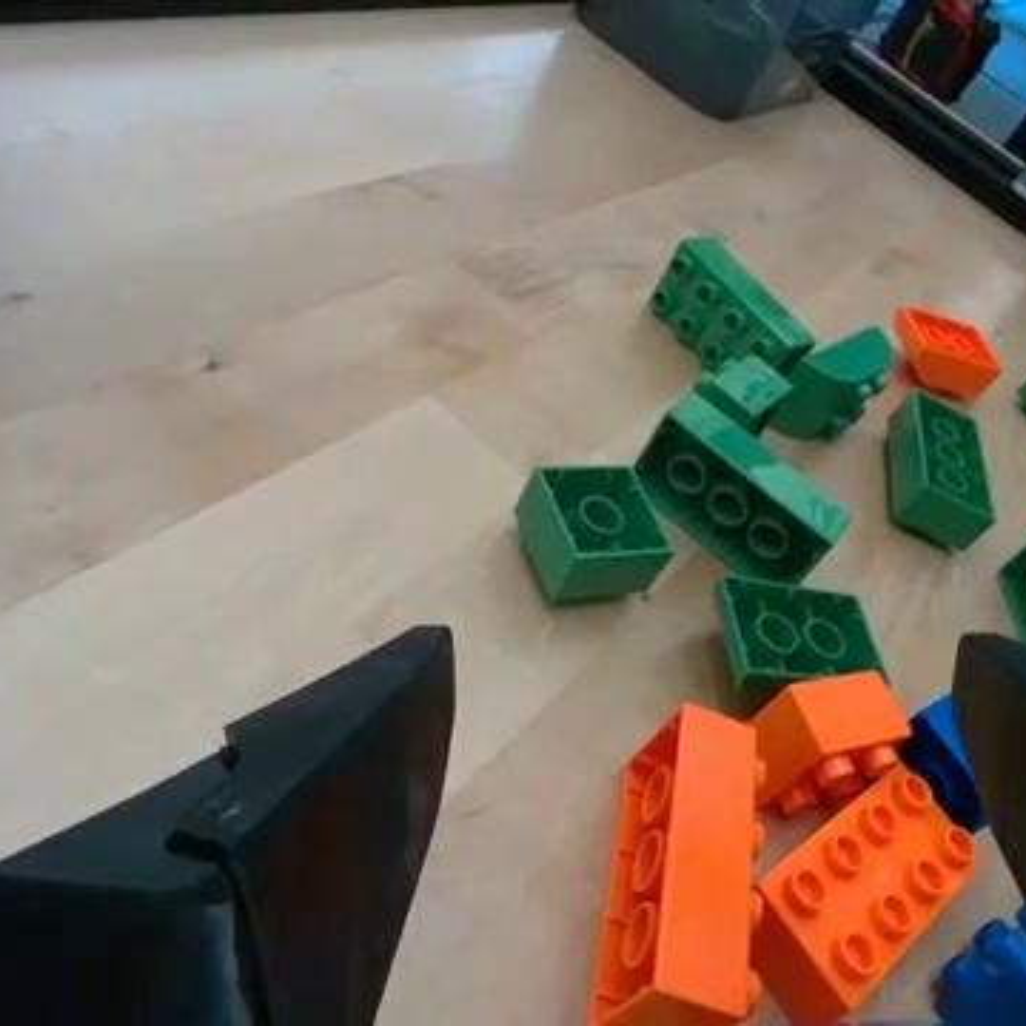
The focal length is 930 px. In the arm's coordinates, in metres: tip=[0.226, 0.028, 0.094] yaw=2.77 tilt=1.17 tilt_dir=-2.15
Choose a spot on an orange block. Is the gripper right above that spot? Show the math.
Orange block: pixel (859, 887)
Where the gripper would land: (431, 977)
Error right in the image ≈ 0.093 m
Error up in the image ≈ 0.026 m
Image right, in the arm's axes = (cos(yaw), sin(yaw)) = (cos(2.77), sin(2.77)) = (-0.932, 0.363)
Image up, in the arm's axes = (-sin(yaw), cos(yaw)) = (-0.363, -0.932)
Move = error right × image right + error up × image up = 0.093 × (-0.932, 0.363) + 0.026 × (-0.363, -0.932) = (-0.096, 0.010) m
New position = tip + move = (0.226, 0.028) + (-0.096, 0.010) = (0.130, 0.038) m
Length of the move = √((-0.096)² + 0.010²) = 0.097 m
Lined up (within 0.02 m)? 0.097 ≥ 0.02, so no
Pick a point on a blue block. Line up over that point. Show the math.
Blue block: pixel (936, 756)
Where the gripper would land: (431, 977)
Error right in the image ≈ 0.122 m
Error up in the image ≈ 0.064 m
Image right, in the arm's axes = (cos(yaw), sin(yaw)) = (cos(2.77), sin(2.77)) = (-0.932, 0.363)
Image up, in the arm's axes = (-sin(yaw), cos(yaw)) = (-0.363, -0.932)
Move = error right × image right + error up × image up = 0.122 × (-0.932, 0.363) + 0.064 × (-0.363, -0.932) = (-0.137, -0.015) m
New position = tip + move = (0.226, 0.028) + (-0.137, -0.015) = (0.089, 0.013) m
Length of the move = √((-0.137)² + (-0.015)²) = 0.138 m
Lined up to begin with (within 0.02 m)? 0.138 ≥ 0.02, so no
